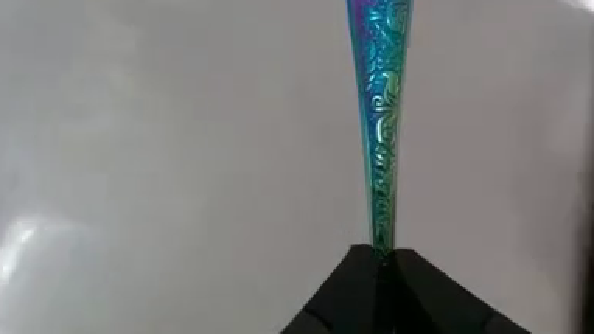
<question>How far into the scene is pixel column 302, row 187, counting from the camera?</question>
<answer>around 316 mm</answer>
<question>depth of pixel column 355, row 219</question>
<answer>around 317 mm</answer>
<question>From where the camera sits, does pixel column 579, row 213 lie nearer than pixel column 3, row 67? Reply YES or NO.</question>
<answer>NO</answer>
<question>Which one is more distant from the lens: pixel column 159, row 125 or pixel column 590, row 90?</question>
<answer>pixel column 590, row 90</answer>
